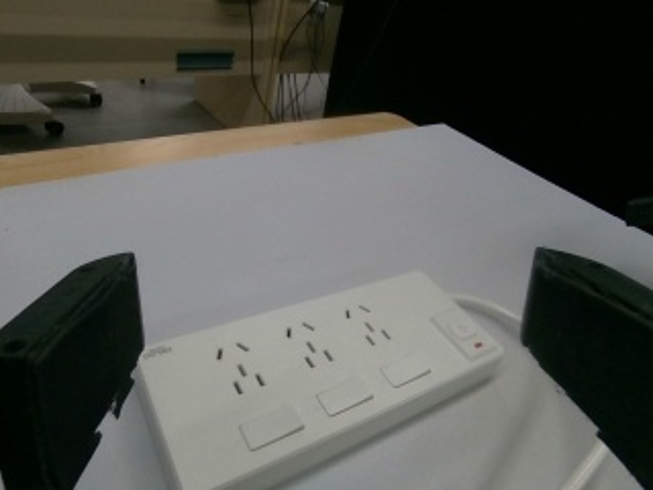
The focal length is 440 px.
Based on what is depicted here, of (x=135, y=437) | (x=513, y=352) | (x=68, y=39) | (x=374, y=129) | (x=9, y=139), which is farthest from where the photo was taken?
(x=9, y=139)

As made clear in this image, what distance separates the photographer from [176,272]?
314 millimetres

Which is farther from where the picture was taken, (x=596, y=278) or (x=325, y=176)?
(x=325, y=176)

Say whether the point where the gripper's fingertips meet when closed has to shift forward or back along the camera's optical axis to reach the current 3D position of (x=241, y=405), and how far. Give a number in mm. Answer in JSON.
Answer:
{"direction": "forward", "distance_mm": 103}

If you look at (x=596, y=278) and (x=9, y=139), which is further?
(x=9, y=139)

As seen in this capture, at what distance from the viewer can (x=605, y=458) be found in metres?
0.28

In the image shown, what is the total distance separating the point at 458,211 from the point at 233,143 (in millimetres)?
273

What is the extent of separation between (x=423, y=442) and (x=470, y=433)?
32mm

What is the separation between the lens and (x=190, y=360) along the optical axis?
9.02 inches

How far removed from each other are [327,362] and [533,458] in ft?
0.43

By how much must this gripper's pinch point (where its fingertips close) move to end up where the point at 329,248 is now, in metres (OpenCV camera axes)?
(0.003, -0.005, 0.267)

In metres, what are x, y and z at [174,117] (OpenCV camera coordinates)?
(-0.685, -0.574, 1.936)

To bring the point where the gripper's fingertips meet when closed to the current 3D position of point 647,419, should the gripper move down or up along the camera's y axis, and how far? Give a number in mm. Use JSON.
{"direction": "down", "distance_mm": 19}

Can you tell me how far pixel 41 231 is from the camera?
31.4cm

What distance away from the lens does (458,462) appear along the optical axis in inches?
9.83

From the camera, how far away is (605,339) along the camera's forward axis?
0.253 ft

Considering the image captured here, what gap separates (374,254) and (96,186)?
25.1cm

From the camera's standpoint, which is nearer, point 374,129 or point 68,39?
point 374,129

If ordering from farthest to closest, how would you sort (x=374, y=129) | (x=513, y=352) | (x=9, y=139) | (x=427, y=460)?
(x=9, y=139) → (x=374, y=129) → (x=513, y=352) → (x=427, y=460)

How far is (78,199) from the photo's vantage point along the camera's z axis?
354 millimetres

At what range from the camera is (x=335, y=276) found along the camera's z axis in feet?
1.15

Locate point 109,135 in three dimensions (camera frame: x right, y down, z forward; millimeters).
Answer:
(-859, -432, 1674)

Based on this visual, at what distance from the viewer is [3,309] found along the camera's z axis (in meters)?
0.25

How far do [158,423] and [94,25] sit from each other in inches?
55.53

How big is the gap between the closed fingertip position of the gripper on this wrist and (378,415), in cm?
14.8

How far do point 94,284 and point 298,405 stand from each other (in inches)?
6.68

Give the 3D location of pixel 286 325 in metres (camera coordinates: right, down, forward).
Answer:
(-0.024, 0.049, 0.266)
